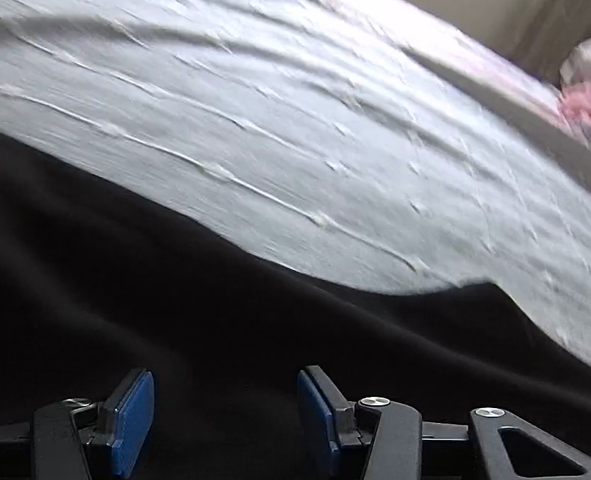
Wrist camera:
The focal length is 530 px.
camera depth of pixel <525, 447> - 8.3 centimetres.
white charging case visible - No.
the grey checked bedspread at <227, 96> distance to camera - 39.4 centimetres.
